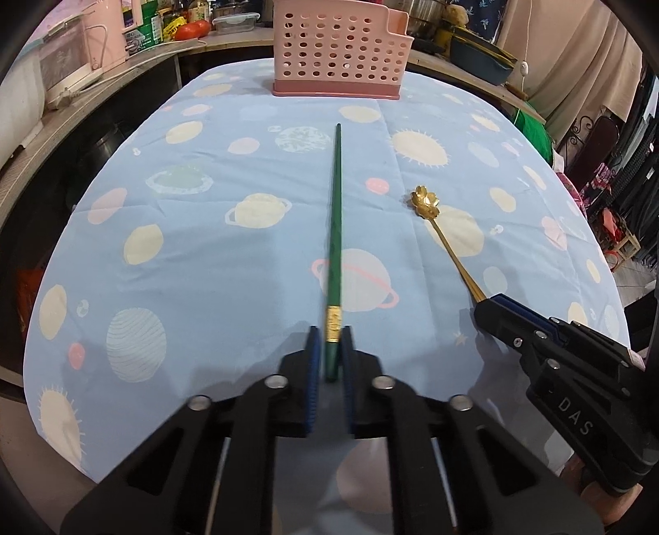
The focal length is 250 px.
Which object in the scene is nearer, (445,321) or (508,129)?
(445,321)

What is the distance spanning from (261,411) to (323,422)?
5.9 centimetres

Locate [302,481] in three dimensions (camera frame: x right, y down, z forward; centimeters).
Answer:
(-1.3, 10.3, 8.8)

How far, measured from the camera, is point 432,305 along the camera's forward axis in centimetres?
14.4

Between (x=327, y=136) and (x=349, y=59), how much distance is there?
143 mm

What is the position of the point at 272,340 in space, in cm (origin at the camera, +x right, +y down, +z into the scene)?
(-3.0, 3.8, 12.5)

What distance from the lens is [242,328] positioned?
12.6cm

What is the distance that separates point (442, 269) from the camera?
0.518 feet

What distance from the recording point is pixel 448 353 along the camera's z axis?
129 millimetres

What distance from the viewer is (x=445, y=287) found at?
0.15 meters

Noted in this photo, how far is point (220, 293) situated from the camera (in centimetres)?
13.4

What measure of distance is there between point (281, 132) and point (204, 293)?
175 millimetres

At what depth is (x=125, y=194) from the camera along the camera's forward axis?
0.17 meters

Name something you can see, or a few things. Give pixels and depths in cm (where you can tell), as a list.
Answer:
- spoon [443,234]: 17.4 cm
- green chopstick [335,230]: 16.5 cm
- pink perforated utensil basket [339,49]: 22.9 cm
- counter [122,73]
- blue cloth [205,230]: 15.5 cm

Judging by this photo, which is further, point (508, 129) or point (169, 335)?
point (508, 129)

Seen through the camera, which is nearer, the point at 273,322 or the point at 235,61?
the point at 273,322

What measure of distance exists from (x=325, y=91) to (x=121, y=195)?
0.28 m

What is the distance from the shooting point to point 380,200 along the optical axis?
7.29 inches
